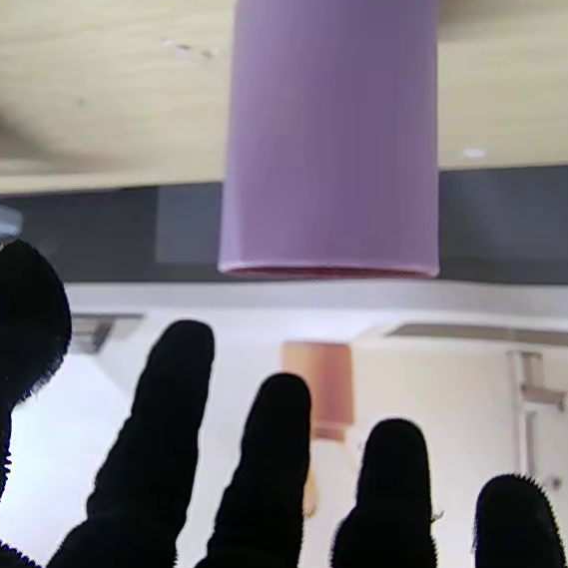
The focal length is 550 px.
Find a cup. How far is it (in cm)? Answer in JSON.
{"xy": [328, 112], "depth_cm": 14.5}
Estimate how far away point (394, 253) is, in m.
0.14
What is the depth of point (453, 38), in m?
0.23
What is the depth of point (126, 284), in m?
0.58
